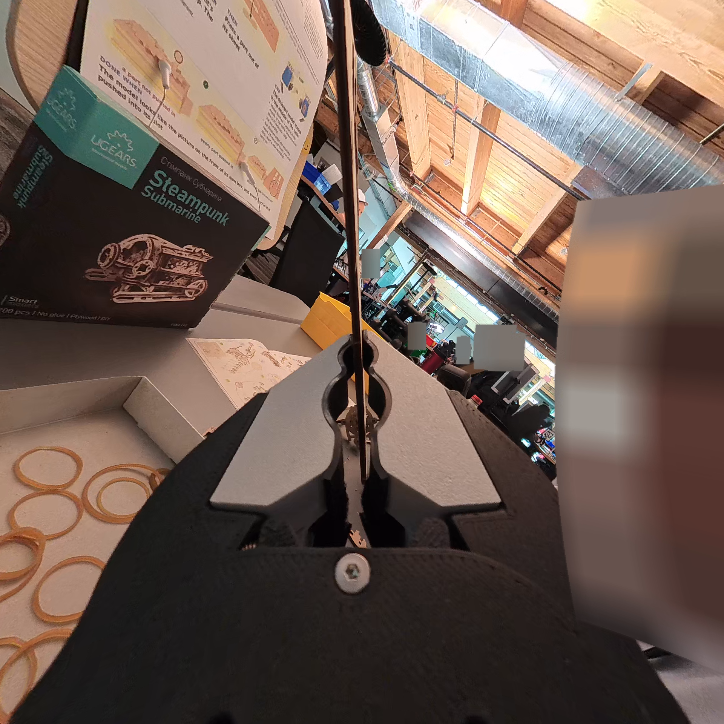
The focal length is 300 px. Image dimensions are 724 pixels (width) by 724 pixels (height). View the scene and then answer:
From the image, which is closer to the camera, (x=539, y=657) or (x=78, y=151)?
(x=539, y=657)

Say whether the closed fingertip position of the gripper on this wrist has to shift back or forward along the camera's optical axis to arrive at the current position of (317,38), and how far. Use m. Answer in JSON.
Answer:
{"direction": "forward", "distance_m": 0.281}

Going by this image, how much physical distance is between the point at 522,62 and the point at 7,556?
3.158 metres

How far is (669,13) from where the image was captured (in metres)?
1.571

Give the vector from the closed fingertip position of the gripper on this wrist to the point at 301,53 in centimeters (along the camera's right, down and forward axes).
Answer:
(-8.1, -40.2, 25.7)

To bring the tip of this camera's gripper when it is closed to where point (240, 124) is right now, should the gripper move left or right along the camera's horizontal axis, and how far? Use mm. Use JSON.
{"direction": "left", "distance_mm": 148}

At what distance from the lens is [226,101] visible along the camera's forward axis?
34.4cm

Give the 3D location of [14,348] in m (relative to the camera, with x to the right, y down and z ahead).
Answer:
(-0.242, -0.010, 0.212)

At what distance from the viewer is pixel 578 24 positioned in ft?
7.845

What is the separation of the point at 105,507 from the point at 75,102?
236 mm

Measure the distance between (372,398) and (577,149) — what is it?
3042mm

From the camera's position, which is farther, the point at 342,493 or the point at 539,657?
the point at 342,493

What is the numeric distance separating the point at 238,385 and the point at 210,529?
12.75 inches

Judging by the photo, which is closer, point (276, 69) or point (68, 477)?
point (68, 477)

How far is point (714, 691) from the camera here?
0.699ft

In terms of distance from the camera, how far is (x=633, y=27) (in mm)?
1692

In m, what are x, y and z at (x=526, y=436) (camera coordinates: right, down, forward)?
(1.392, 0.630, 2.570)

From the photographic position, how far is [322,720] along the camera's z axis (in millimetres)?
37

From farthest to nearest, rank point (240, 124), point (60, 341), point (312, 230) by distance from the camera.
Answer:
point (312, 230)
point (240, 124)
point (60, 341)

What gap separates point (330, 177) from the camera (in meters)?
2.367

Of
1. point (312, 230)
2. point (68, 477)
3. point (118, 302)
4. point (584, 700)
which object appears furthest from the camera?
point (312, 230)

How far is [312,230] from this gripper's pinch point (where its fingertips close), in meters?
1.192

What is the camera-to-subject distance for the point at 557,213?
447.8 centimetres

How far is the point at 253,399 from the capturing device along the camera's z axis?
9.3 centimetres

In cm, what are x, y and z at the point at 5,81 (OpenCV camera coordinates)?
(-331.4, -260.6, 282.4)

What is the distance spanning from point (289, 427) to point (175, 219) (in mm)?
269

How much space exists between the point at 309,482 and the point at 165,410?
20.6 centimetres
